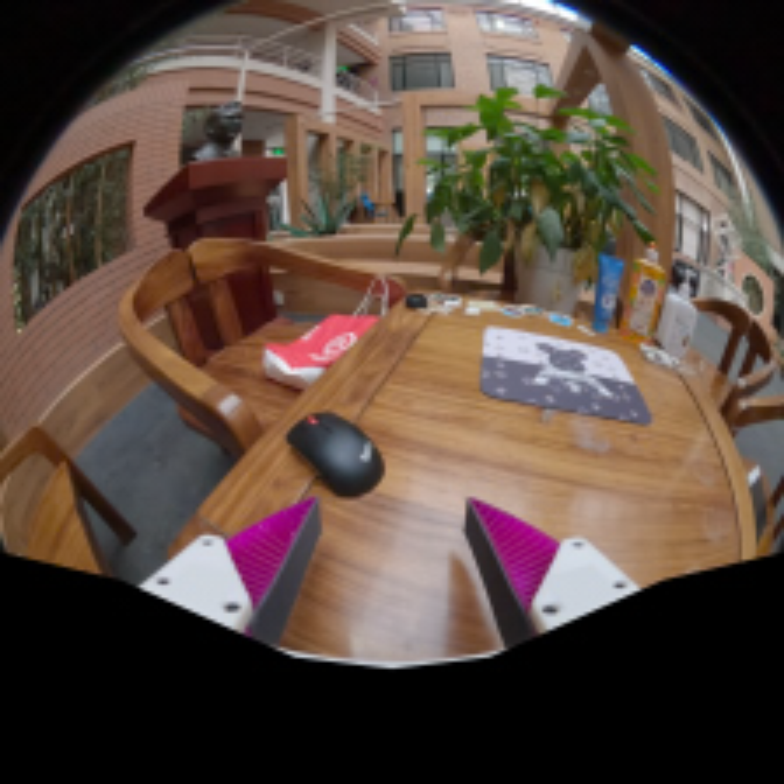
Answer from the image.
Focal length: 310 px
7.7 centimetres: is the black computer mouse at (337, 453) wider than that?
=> No
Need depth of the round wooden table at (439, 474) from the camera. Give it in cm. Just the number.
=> 26.0
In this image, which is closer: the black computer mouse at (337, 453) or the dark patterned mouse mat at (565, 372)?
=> black computer mouse
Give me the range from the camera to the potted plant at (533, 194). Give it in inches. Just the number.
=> 28.6
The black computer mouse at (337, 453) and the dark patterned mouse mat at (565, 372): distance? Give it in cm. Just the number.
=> 32.9
